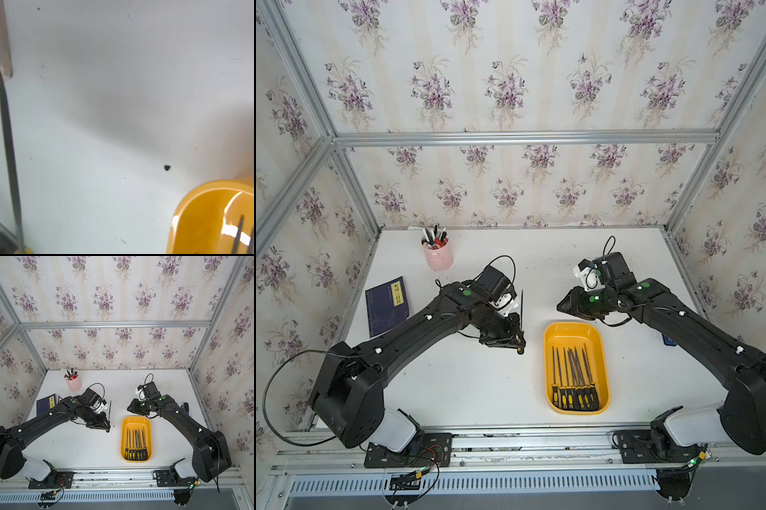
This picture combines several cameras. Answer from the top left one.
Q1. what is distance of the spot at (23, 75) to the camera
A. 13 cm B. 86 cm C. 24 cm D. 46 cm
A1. D

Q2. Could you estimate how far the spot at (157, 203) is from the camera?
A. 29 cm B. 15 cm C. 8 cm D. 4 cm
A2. A

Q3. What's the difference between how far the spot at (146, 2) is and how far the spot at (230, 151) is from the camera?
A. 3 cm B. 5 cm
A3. B

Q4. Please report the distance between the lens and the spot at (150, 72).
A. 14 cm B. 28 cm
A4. B

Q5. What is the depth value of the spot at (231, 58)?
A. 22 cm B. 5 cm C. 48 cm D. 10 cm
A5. A

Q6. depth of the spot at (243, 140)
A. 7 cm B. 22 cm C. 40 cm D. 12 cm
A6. B

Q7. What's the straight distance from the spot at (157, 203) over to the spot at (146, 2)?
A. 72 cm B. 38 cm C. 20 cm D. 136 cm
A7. C

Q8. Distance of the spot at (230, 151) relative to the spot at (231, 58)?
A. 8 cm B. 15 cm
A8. A

